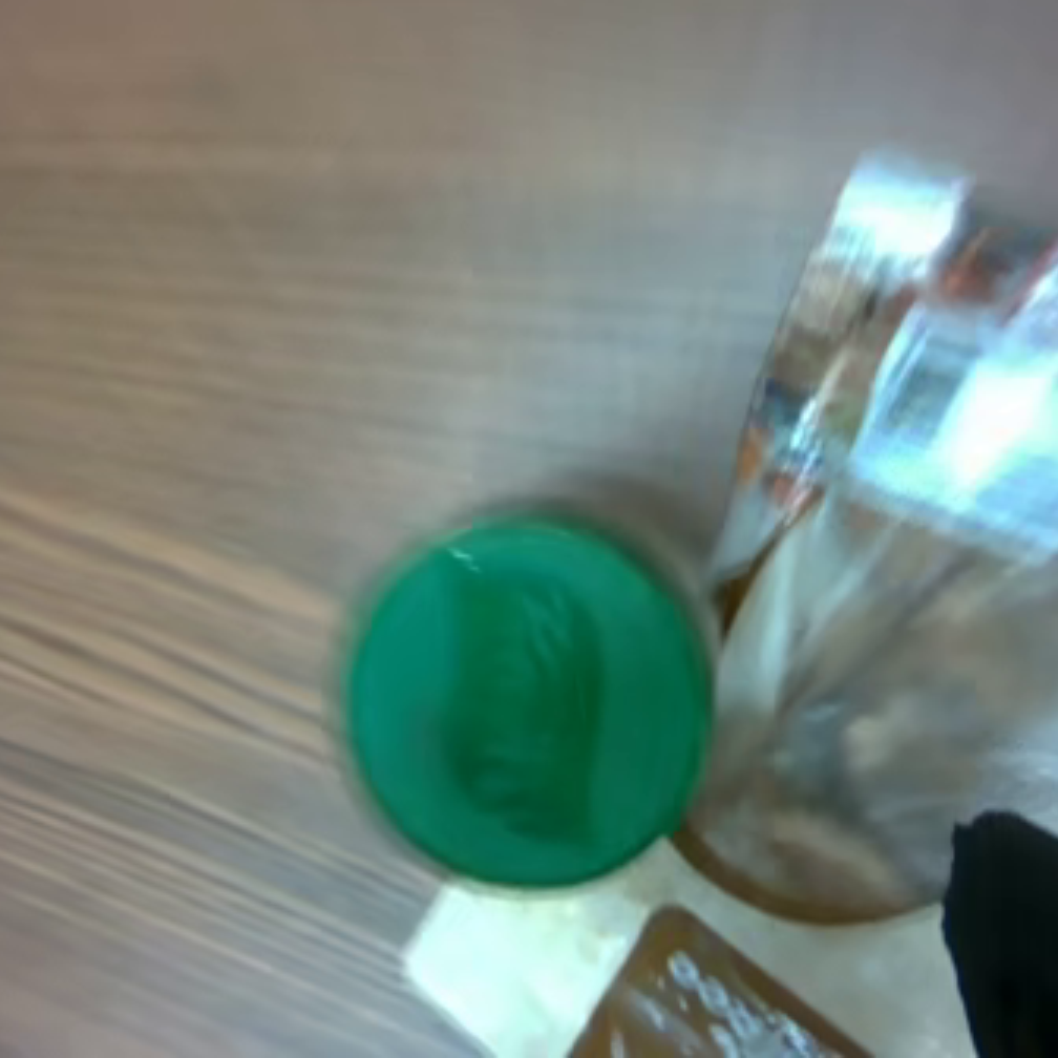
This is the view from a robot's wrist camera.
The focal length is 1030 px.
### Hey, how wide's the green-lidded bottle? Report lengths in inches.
Approx. 2.4 in.

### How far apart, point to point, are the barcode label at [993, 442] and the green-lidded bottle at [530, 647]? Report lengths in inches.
Approx. 4.2 in.

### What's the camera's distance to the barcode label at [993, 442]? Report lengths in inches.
Approx. 8.1 in.

